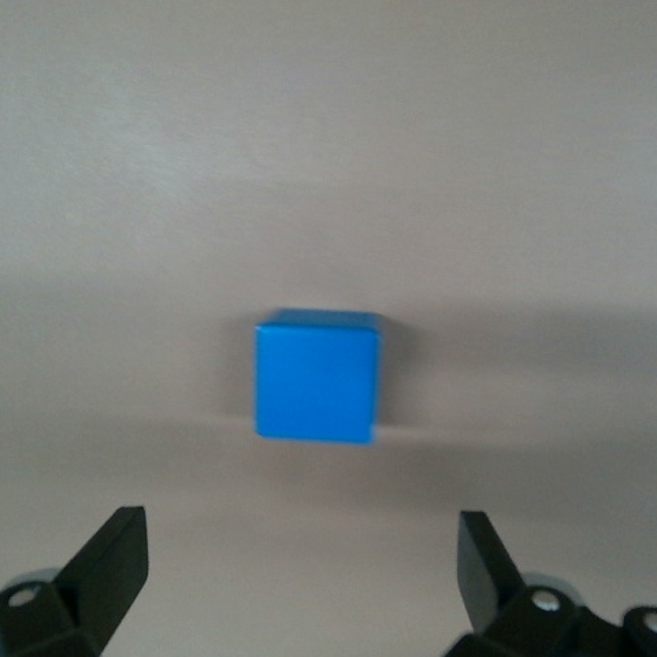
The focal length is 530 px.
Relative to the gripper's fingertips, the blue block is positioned 0.1 cm to the right, 4.2 cm up and 6.1 cm forward.
